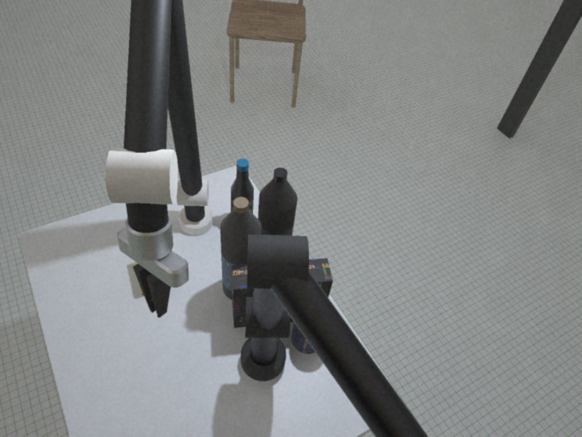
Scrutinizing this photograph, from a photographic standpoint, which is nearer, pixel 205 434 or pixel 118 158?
pixel 118 158

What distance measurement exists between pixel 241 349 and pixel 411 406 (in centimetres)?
104.5

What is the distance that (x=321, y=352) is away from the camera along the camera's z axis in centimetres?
64.5

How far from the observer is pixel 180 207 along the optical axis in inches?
52.74

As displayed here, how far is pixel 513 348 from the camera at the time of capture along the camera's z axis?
79.18 inches

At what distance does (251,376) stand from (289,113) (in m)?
2.128

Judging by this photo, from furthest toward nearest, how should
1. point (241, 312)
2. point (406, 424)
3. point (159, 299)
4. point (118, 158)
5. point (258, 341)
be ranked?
point (241, 312), point (258, 341), point (159, 299), point (406, 424), point (118, 158)

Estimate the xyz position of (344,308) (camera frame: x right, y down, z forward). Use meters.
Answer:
(0.232, 0.390, 2.066)

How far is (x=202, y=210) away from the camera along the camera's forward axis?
1248 millimetres

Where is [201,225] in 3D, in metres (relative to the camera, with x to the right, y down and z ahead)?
(-0.238, 0.018, 1.259)

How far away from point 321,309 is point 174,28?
514mm

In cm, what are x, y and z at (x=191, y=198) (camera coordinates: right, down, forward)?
(-24.7, -5.0, 118.6)

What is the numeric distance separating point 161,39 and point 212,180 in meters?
0.817

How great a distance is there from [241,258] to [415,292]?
1.335 m

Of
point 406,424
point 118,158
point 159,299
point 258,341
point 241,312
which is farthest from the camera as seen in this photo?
point 241,312

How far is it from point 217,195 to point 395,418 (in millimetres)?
894

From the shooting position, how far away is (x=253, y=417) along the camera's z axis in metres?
0.987

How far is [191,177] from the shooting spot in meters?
1.121

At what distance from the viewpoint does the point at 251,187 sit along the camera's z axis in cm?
120.0

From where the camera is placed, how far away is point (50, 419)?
5.488ft

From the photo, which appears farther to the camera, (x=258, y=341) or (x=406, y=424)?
(x=258, y=341)

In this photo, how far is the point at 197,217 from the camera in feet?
4.110

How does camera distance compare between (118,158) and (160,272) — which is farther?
(160,272)
